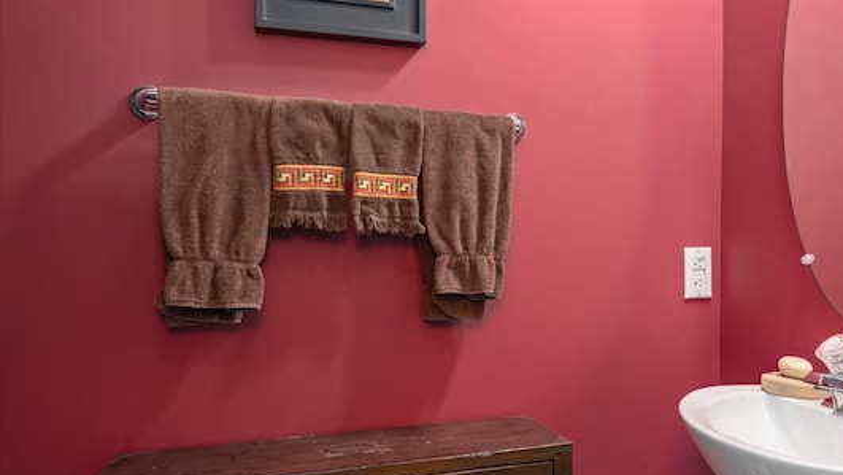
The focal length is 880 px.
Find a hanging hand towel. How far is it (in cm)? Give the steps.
Position in the image: (211, 202)
Endpoints: (211, 320), (215, 91)
Size in pixels = √((215 − 211)² + (320 − 91)²) = 229 px
True size ≈ 35.8 cm
Distance from the camera = focal length × true size ÷ size in pixels = 880 × 35.8 ÷ 229 = 137.6 cm
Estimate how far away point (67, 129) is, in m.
1.37
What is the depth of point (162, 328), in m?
1.42
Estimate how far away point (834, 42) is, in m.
1.56
